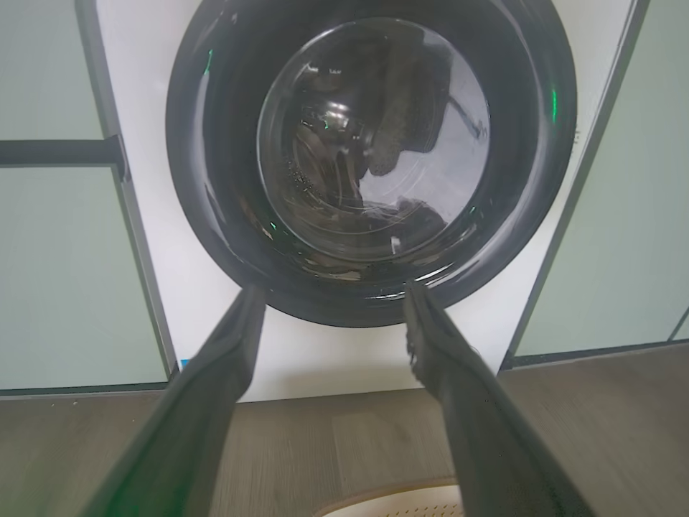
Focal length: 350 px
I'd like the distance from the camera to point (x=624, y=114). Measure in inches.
19.1 in
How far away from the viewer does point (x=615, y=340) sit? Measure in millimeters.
755 mm
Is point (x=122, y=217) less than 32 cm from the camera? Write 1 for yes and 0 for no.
0
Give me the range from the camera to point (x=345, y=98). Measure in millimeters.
410 mm
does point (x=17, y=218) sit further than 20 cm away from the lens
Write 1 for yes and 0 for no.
1
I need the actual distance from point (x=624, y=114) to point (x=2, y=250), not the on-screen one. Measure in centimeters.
87.2 cm
